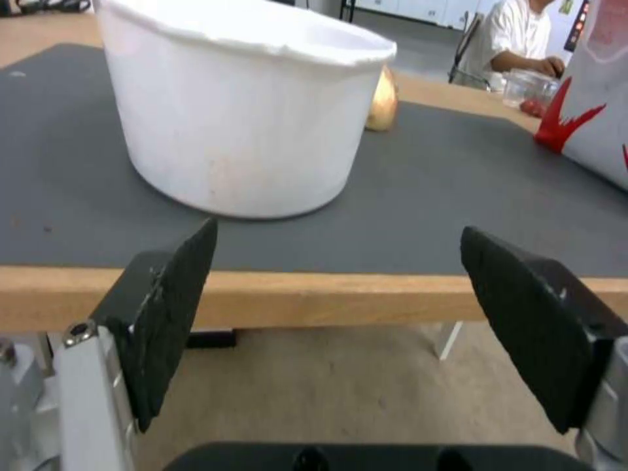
white round bowl (x, y) ... (235, 112)
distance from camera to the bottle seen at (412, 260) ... no bottle in view
lens-to-point at (604, 132) distance ... 44.5 cm
